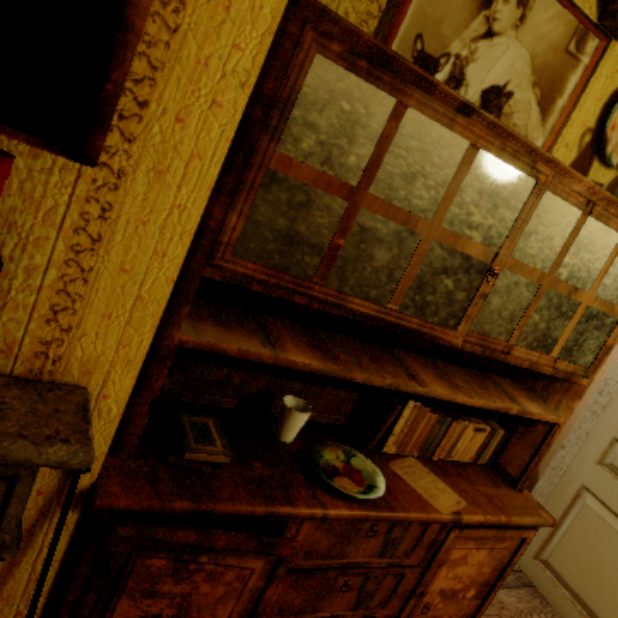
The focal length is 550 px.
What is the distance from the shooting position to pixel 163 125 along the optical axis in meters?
1.10

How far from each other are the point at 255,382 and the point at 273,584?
675 millimetres

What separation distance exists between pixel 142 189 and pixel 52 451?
1.75 ft

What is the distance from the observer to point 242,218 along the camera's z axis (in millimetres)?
1347

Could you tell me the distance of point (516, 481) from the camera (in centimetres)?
240

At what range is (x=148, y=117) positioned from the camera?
3.54ft

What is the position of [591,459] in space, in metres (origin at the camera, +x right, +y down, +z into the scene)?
(1.78, 0.95, 3.35)

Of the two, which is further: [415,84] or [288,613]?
[288,613]

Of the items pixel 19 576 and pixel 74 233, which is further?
pixel 19 576

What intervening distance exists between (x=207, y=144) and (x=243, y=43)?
8.2 inches

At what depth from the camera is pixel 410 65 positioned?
1.31 meters

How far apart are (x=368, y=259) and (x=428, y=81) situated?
481mm

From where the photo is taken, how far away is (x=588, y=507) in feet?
10.8

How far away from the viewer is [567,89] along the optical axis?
2.10 metres

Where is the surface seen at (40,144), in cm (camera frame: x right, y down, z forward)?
(-36, -22, 77)

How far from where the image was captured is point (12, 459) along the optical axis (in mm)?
1034

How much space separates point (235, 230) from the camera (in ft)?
4.44

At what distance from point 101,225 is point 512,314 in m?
1.37

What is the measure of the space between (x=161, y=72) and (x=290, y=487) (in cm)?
123

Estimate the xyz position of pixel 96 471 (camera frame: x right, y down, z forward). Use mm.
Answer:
(-521, 401, 1397)

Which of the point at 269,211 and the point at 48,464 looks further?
the point at 269,211

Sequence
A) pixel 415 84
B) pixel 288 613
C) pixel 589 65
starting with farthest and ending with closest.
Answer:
pixel 589 65 > pixel 288 613 > pixel 415 84

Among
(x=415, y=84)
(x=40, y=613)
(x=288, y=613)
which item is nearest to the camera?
(x=415, y=84)
